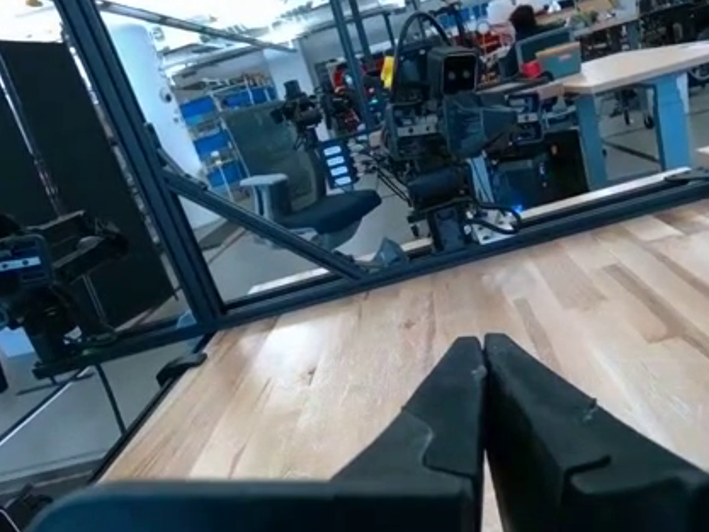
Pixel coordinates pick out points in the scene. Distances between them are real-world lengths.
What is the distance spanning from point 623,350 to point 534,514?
1.335ft

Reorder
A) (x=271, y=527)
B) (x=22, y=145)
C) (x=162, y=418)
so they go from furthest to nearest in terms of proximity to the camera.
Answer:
(x=22, y=145) > (x=162, y=418) > (x=271, y=527)

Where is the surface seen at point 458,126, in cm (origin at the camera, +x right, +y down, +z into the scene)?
(10.9, -14.6, 56.5)

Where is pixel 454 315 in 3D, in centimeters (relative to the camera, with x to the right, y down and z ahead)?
(11.2, 5.4, 60.1)

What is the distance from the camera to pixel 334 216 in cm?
277.8

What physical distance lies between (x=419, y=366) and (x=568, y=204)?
18.96 inches

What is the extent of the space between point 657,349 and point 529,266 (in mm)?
262

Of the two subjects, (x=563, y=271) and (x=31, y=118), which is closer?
(x=563, y=271)

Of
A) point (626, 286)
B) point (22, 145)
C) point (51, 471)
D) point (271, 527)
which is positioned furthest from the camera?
point (22, 145)

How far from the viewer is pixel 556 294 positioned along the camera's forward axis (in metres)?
0.56

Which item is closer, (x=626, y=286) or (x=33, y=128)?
(x=626, y=286)

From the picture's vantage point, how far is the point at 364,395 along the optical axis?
507 mm

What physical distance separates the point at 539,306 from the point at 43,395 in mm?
3194

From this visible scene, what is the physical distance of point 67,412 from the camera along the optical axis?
2.79 metres

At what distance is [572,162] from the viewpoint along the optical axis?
2718 millimetres

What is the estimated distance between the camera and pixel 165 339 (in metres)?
0.84

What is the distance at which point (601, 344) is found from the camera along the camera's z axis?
1.458 ft

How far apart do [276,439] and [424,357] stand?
15.5 cm

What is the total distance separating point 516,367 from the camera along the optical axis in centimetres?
8.2

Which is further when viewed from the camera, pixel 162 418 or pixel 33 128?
pixel 33 128

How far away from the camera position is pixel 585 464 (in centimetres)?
5.6

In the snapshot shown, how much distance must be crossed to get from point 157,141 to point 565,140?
2384 mm

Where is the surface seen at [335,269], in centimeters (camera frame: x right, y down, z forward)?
(-2.3, 0.5, 77.6)
